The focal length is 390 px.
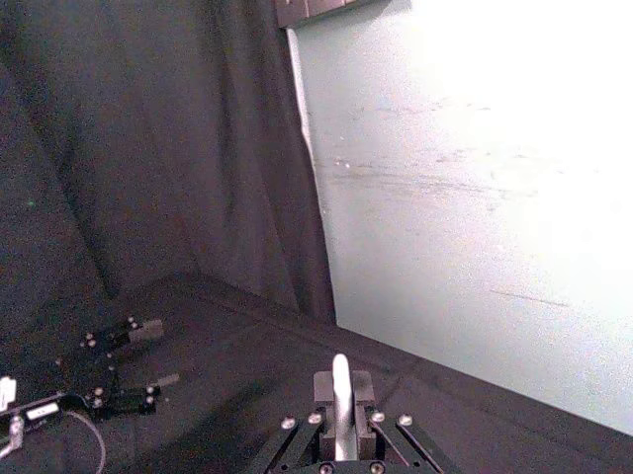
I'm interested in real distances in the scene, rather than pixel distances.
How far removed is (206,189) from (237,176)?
0.075 m

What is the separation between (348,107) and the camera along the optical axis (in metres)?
0.801

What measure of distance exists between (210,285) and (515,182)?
597 mm

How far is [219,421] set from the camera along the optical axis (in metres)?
0.444

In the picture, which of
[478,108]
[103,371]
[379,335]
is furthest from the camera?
[379,335]

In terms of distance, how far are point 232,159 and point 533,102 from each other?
0.582 m

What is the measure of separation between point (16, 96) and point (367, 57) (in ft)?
1.979

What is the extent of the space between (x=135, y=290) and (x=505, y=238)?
74.0cm

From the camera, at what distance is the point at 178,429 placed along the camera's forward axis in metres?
0.442

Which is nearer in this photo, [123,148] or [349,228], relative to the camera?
[123,148]

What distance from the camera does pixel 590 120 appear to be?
54.1 cm

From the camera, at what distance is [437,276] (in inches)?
31.35

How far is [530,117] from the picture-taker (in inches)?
23.18

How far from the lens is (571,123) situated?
21.96 inches

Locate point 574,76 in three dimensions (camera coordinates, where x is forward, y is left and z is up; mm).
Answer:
(536, -359, 224)

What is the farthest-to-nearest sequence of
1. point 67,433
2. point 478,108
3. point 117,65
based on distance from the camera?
point 117,65, point 478,108, point 67,433

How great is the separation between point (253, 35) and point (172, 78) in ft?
0.616

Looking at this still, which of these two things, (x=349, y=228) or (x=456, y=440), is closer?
(x=456, y=440)

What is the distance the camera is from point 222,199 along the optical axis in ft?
2.890

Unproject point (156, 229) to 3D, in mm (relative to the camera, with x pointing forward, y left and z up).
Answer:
(833, 341, 17)

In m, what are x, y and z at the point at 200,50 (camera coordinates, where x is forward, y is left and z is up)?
(0.769, 0.230, 0.372)

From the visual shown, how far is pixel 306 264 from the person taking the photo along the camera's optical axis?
963mm

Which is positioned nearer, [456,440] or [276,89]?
[456,440]
